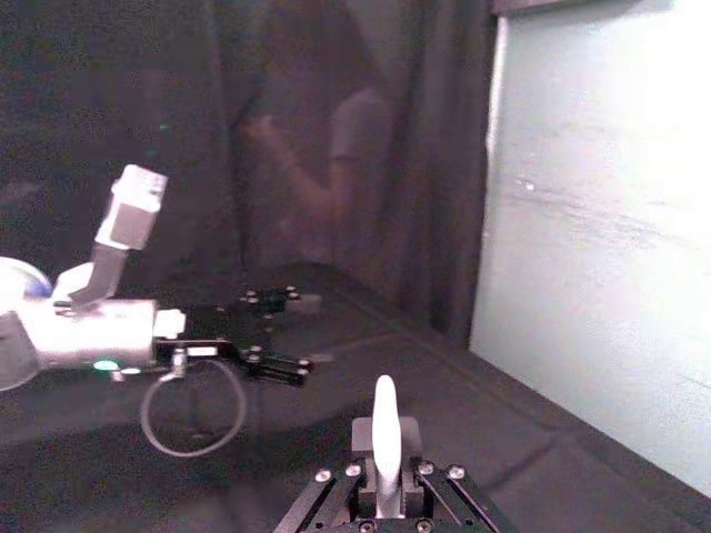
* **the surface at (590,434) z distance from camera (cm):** 44.1
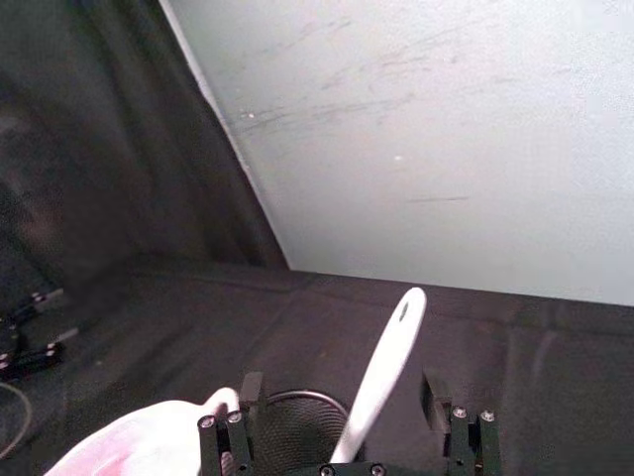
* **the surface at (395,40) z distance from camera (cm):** 60.3
